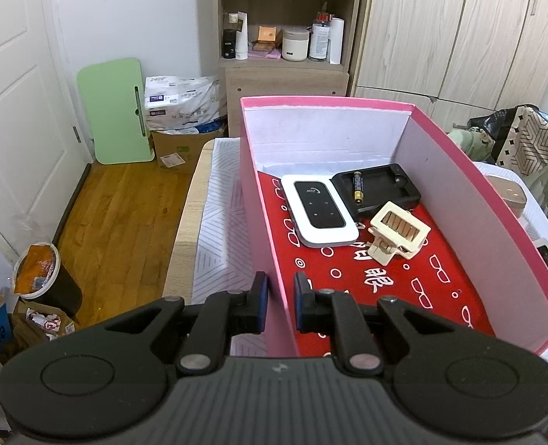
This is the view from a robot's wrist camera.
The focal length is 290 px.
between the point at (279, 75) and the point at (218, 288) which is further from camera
The point at (279, 75)

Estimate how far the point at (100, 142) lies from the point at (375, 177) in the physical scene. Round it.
About 153 cm

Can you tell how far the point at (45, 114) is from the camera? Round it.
About 95 cm

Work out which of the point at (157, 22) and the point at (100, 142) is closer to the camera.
The point at (157, 22)

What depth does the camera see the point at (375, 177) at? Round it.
About 32 cm

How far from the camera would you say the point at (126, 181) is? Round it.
About 136 cm

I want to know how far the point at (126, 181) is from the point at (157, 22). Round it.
About 81 cm

